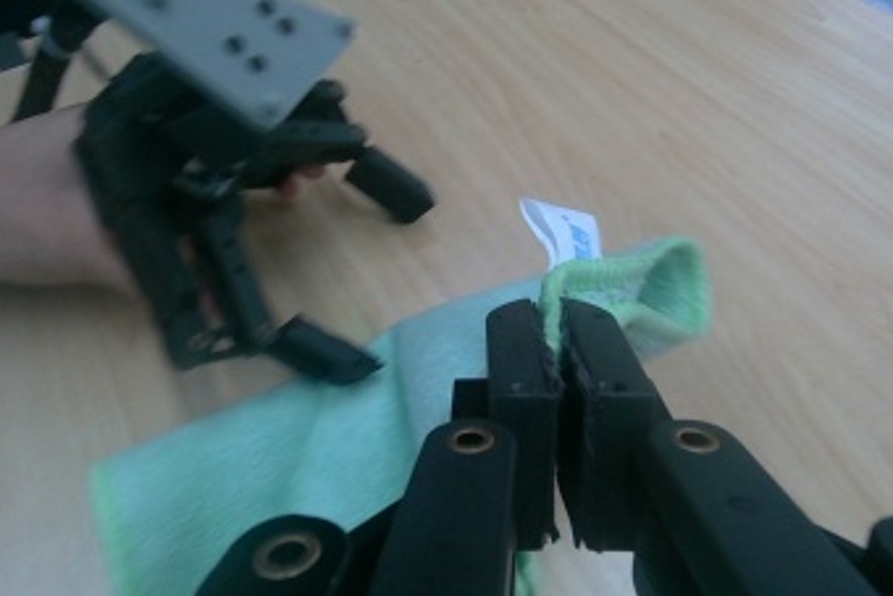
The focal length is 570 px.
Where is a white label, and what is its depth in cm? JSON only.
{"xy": [568, 232], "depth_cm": 28.2}
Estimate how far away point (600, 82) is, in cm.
35.2
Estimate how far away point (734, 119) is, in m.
0.33
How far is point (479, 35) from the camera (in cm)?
38.5
